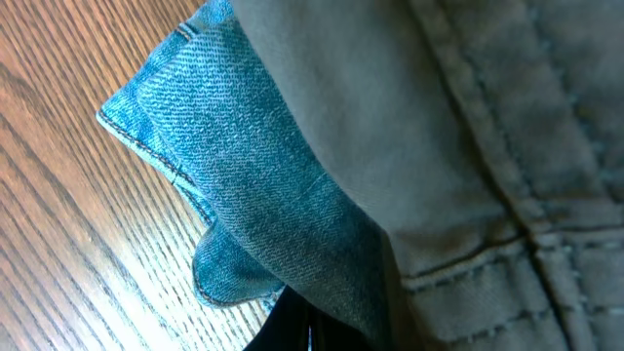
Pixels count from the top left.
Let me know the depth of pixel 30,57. 11.7 cm.
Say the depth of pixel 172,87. 7.3 cm.
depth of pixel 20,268 12.4 cm.
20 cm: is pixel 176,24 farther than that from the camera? Nope.
